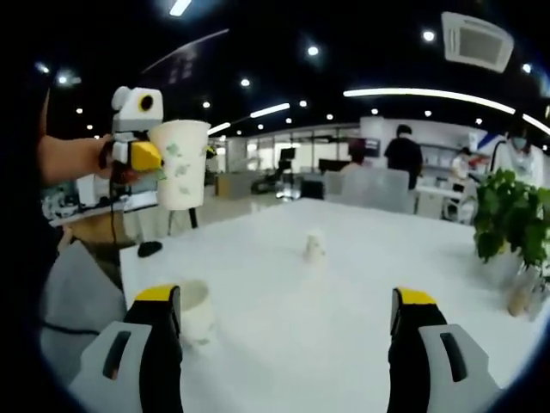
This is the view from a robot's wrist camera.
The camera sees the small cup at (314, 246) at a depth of 43.9 cm.
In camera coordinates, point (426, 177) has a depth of 358.1 cm.
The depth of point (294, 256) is 49.8 cm.
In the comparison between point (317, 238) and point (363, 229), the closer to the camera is point (317, 238).
